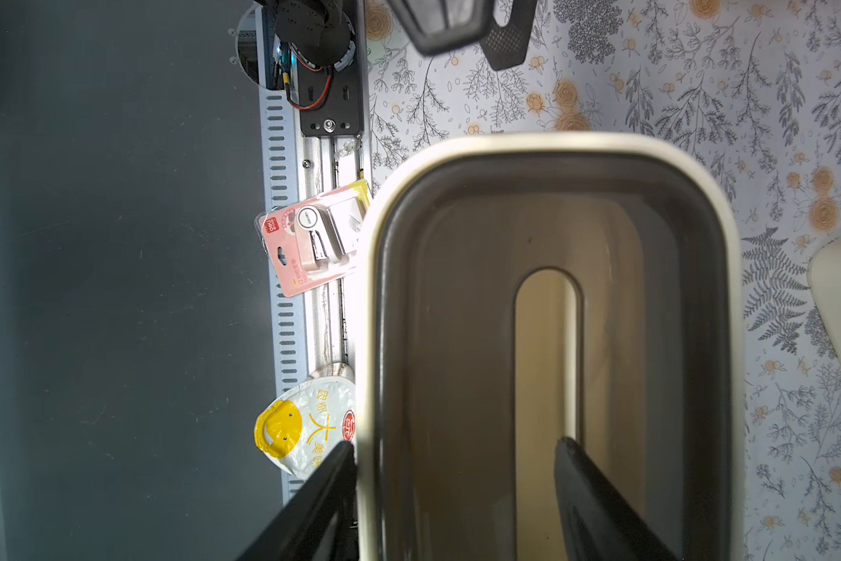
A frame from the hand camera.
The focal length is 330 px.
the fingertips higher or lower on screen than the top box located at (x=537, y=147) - lower
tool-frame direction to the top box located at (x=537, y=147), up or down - up
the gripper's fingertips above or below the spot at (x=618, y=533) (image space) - above
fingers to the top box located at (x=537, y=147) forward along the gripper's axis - 0.04 m
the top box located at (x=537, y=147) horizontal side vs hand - right
